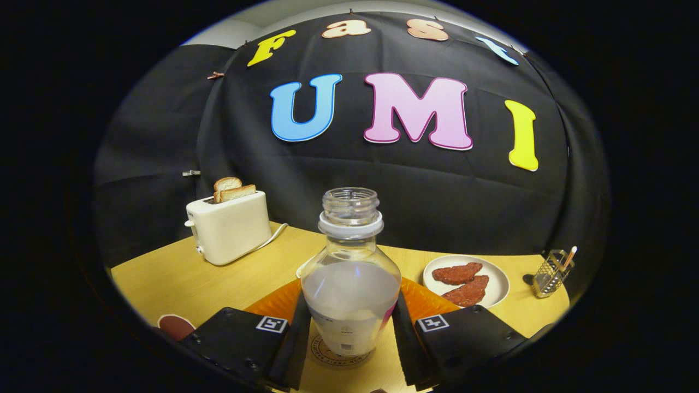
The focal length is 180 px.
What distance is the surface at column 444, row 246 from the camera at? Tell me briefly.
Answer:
Approximately 0.521 m.
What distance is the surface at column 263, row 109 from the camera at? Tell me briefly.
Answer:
Approximately 0.576 m.
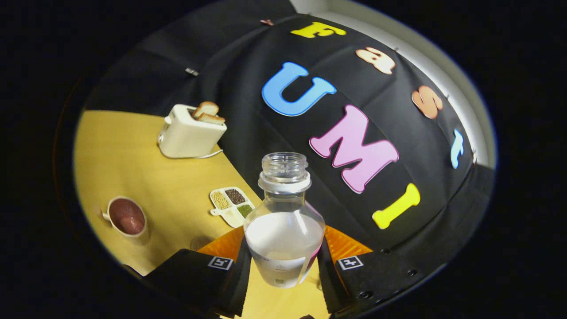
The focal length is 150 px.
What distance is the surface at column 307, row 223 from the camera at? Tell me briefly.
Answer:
Approximately 0.092 m.
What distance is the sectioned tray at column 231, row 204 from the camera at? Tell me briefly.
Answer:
Approximately 0.411 m.
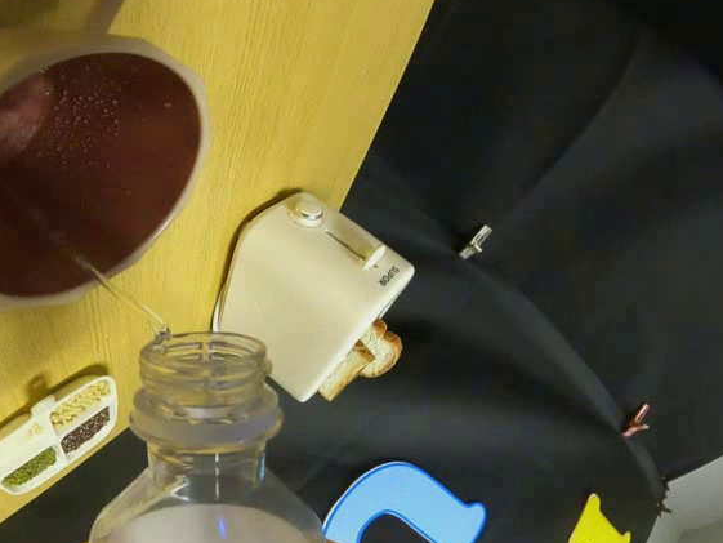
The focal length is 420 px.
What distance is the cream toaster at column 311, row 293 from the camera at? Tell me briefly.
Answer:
Approximately 0.382 m.
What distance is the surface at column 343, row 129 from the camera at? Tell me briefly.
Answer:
Approximately 0.477 m.
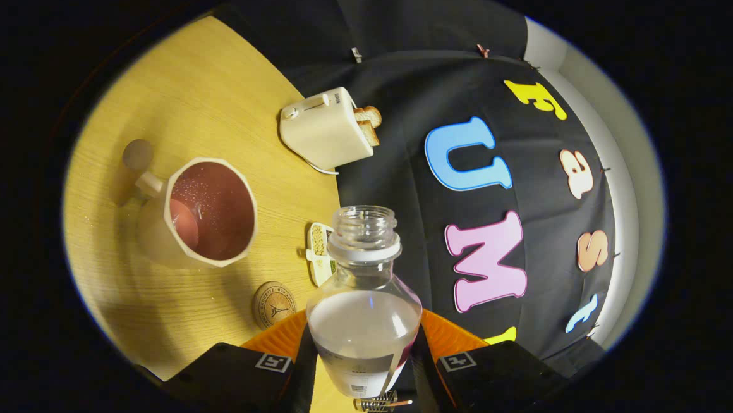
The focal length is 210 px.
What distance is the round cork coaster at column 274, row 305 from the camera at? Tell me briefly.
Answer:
Approximately 0.230 m.
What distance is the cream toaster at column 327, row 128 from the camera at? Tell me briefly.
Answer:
Approximately 0.355 m.
